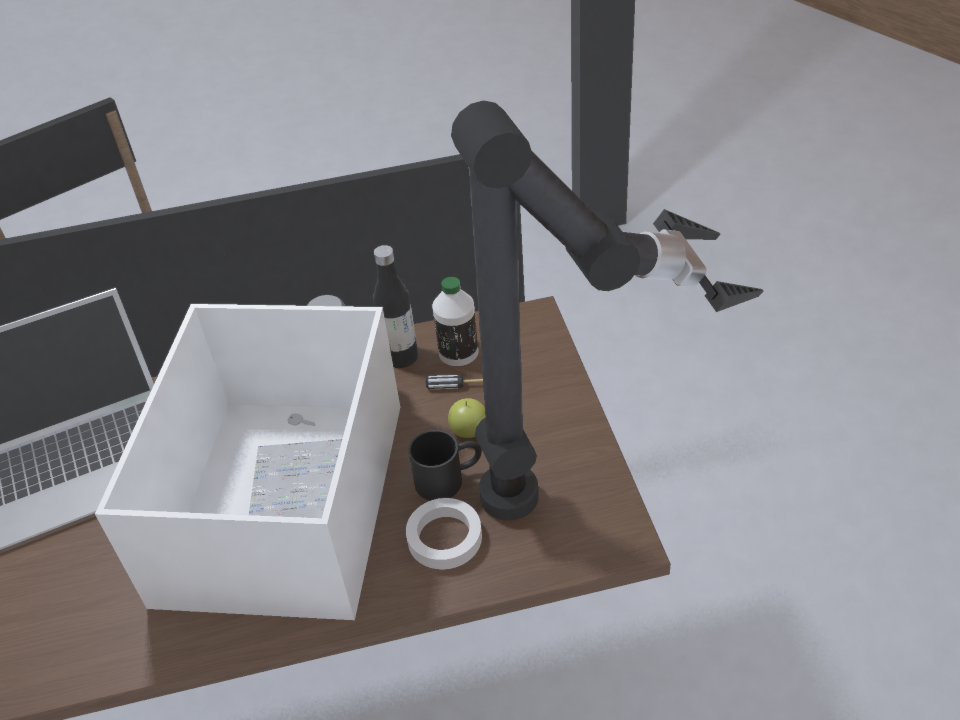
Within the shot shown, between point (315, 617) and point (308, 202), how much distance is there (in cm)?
84.6

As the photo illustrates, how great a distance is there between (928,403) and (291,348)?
1.96 metres

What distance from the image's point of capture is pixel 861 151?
3.69 m

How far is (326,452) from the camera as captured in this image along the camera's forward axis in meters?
1.59

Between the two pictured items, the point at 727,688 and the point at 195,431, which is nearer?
the point at 195,431

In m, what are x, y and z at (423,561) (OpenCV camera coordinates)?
(-0.080, 0.287, 1.445)

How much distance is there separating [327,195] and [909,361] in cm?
185.5

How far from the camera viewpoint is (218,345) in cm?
160.7

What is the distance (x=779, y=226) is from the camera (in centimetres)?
341.4

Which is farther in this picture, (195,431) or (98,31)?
(98,31)

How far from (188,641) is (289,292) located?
852 millimetres

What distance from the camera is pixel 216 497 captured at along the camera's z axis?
156.3 centimetres

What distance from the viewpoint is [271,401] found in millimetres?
1689

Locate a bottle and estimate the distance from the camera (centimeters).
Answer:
[395,309], 165.1 centimeters

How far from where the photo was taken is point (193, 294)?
2012 mm

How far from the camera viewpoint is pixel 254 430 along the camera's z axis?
1.66 meters

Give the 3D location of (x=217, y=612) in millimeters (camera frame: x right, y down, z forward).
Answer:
(-367, 353, 1419)

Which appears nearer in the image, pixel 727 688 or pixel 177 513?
pixel 177 513

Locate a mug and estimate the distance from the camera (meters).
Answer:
[435, 454], 1.564 meters
